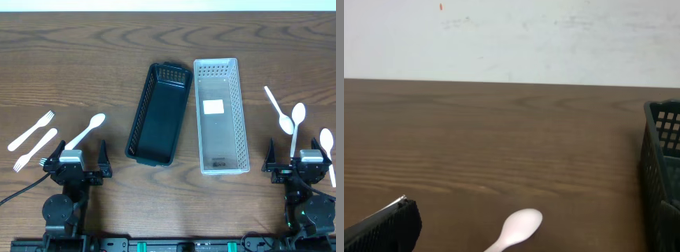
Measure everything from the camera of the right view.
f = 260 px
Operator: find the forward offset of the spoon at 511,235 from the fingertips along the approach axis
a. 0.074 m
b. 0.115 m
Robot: b
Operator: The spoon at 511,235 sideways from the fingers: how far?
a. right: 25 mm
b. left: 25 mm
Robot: b
